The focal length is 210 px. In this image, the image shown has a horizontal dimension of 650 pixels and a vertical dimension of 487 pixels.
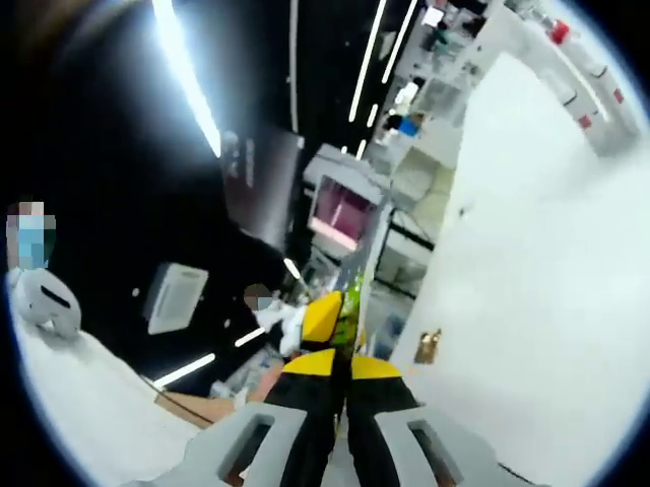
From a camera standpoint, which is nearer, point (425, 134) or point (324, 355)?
point (324, 355)

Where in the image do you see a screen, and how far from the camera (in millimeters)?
(340, 211), 744 millimeters

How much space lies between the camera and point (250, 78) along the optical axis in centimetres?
175.2

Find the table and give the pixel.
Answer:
(528, 264)

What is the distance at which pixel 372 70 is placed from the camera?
338.8cm

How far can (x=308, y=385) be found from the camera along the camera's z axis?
0.073 m

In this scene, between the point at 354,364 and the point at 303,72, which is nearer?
the point at 354,364

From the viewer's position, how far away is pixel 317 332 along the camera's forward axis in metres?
0.148

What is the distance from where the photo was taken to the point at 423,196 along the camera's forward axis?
131.79 inches

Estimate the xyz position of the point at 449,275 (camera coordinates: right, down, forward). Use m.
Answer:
(0.216, 0.043, 0.380)

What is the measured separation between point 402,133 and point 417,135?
0.841 feet

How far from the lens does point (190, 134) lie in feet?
5.068

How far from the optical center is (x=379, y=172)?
3.718 metres

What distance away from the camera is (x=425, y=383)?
27.3 centimetres

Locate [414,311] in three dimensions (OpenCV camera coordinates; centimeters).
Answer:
(17.1, 13.2, 45.0)

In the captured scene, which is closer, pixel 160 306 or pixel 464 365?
pixel 464 365

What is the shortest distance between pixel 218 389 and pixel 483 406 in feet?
16.691

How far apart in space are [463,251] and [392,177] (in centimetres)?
326.8

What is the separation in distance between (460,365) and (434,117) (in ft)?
6.504
